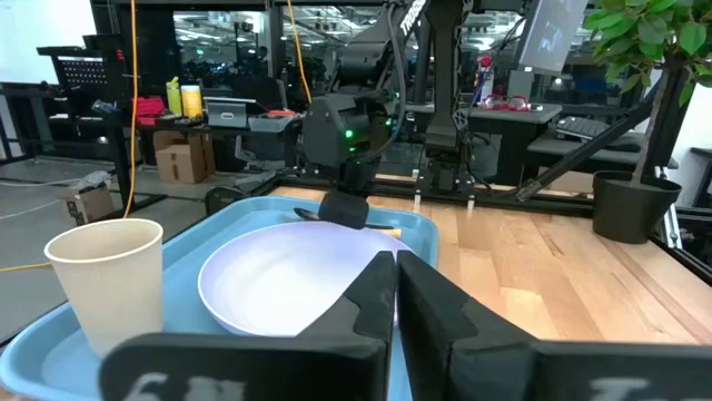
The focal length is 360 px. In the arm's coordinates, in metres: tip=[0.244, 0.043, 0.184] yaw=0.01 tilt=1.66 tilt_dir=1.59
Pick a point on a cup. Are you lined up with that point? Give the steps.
Cup: pixel (107, 287)
Going straight down, the gripper lands: below the image
Offset right in the image ≈ -0.204 m
Offset up in the image ≈ 0.154 m
Image right, in the arm's axes = (cos(yaw), sin(yaw)) = (cos(0.01), sin(0.01)) = (1.000, 0.010)
Image up, in the arm's axes = (-sin(yaw), cos(yaw)) = (-0.010, 1.000)
Move = offset right × image right + offset up × image up = -0.204 × (1.000, 0.010) + 0.154 × (-0.010, 1.000) = (-0.206, 0.152) m
Goal = tip + move = (0.244, 0.043) + (-0.206, 0.152) = (0.038, 0.195) m
Distance to move = √((-0.206)² + 0.152²) = 0.256 m
Lined up (within 0.02 m)? 0.256 ≥ 0.02, so no
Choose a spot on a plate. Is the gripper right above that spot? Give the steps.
Plate: pixel (278, 274)
Going straight down, the gripper lands: below the image
Offset right in the image ≈ -0.103 m
Offset up in the image ≈ 0.316 m
Image right, in the arm's axes = (cos(yaw), sin(yaw)) = (cos(0.01), sin(0.01)) = (1.000, 0.010)
Image up, in the arm's axes = (-sin(yaw), cos(yaw)) = (-0.010, 1.000)
Move = offset right × image right + offset up × image up = -0.103 × (1.000, 0.010) + 0.316 × (-0.010, 1.000) = (-0.106, 0.315) m
Goal = tip + move = (0.244, 0.043) + (-0.106, 0.315) = (0.138, 0.358) m
Distance to move = √((-0.106)² + 0.315²) = 0.332 m
Lined up (within 0.02 m)? 0.332 ≥ 0.02, so no
